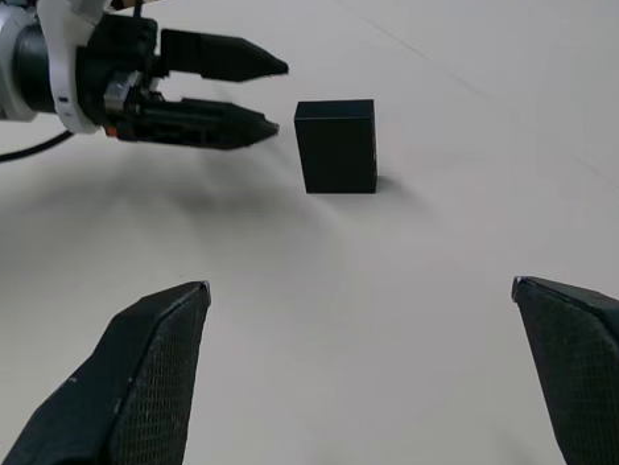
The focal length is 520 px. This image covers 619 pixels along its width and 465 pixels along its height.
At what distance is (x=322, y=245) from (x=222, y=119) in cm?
8.6

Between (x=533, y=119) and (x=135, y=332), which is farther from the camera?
(x=533, y=119)

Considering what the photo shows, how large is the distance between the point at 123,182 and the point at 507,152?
0.837ft

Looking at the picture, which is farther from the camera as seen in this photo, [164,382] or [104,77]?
[104,77]

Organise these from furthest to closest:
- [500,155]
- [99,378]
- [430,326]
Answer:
1. [500,155]
2. [430,326]
3. [99,378]

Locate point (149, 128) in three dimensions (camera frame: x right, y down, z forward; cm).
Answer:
(-8.8, -5.7, 28.9)

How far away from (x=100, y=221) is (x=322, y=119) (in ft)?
0.524

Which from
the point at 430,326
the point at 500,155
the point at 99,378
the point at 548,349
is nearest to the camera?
the point at 99,378

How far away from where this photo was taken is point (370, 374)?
216 mm

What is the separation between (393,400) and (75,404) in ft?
0.533

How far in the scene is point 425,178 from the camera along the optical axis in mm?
315

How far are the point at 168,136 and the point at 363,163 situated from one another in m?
0.112

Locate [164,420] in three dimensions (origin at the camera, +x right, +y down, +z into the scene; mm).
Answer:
(-20, 27, 72)

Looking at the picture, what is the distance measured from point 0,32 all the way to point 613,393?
321mm

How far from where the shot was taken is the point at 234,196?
1.093 feet

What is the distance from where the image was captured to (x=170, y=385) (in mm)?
76

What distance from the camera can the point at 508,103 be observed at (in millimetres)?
367

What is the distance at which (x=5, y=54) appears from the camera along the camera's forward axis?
0.283 metres

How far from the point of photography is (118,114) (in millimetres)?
279

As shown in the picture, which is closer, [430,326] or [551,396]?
[551,396]

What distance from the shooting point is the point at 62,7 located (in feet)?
0.819

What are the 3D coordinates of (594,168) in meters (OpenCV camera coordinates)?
(0.165, -0.037, 0.300)

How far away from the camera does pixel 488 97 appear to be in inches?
14.84
